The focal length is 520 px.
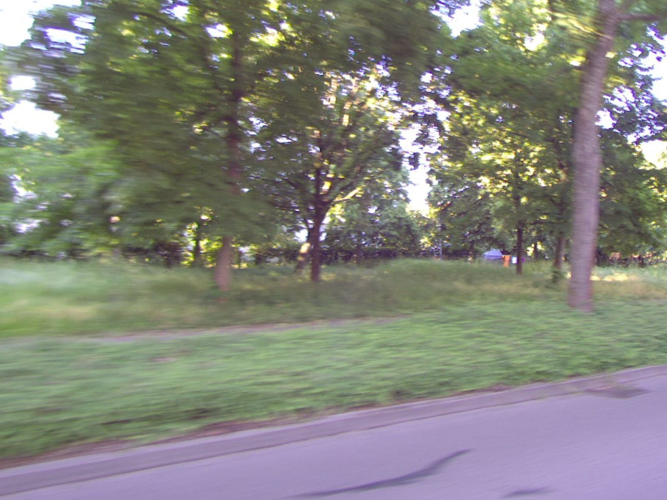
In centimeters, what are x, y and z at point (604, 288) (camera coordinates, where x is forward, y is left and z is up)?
(1627, -894, -121)

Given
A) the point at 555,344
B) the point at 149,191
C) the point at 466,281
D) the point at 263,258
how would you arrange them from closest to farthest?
the point at 555,344 → the point at 149,191 → the point at 466,281 → the point at 263,258

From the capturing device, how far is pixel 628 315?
26.0 ft

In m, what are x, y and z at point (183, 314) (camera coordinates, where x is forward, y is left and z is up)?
(10.15, 2.83, -1.19)

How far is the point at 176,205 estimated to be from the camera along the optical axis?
10241 mm

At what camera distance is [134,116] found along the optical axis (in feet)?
29.7

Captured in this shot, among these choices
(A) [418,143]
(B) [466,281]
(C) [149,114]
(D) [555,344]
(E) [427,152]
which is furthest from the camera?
(A) [418,143]

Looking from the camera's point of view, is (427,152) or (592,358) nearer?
(592,358)

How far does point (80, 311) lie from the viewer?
32.4 feet

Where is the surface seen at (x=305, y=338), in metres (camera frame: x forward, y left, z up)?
(6.59, 0.35, -1.07)

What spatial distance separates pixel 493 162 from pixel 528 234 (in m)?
12.2

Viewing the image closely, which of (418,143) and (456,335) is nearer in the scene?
(456,335)

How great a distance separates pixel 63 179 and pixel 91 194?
74 cm

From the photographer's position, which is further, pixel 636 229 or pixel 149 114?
pixel 636 229

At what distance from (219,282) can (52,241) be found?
326cm

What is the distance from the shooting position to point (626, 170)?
16.9 meters

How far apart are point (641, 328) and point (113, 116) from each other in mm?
9266

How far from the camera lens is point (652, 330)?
7.77 metres

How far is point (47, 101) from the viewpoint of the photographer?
8549 mm

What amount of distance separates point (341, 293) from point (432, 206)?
2848 centimetres

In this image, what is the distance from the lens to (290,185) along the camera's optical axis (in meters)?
20.8

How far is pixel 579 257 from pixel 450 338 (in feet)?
11.3

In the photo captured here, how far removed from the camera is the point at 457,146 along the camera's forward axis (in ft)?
59.8
